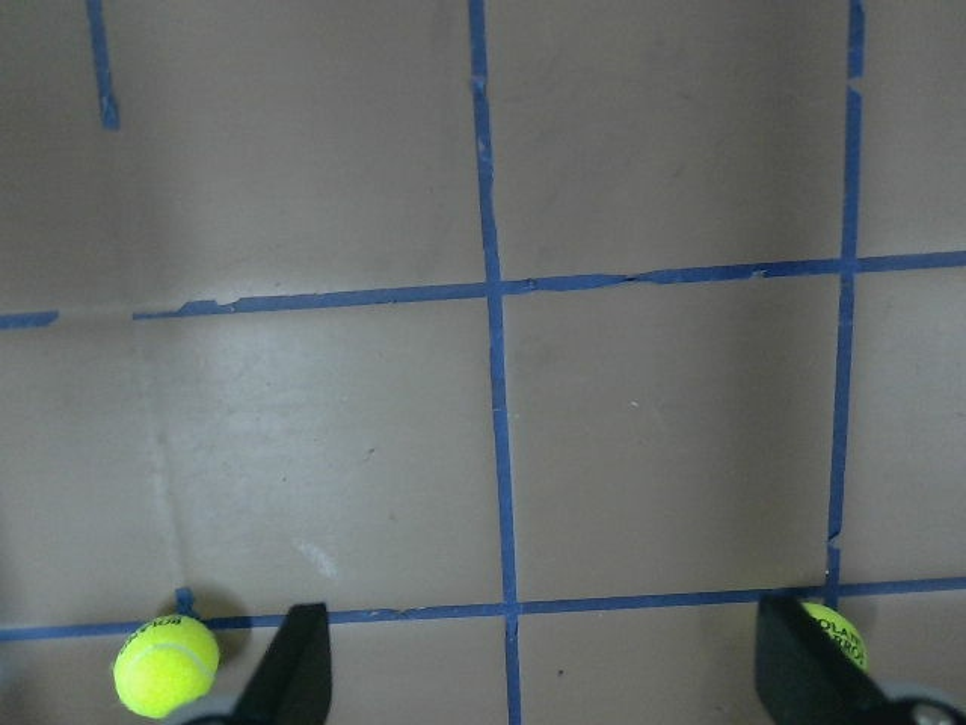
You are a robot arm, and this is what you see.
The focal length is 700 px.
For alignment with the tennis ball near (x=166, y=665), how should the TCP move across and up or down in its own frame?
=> Left 230 millimetres and down 182 millimetres
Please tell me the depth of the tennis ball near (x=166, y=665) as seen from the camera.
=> 476 millimetres
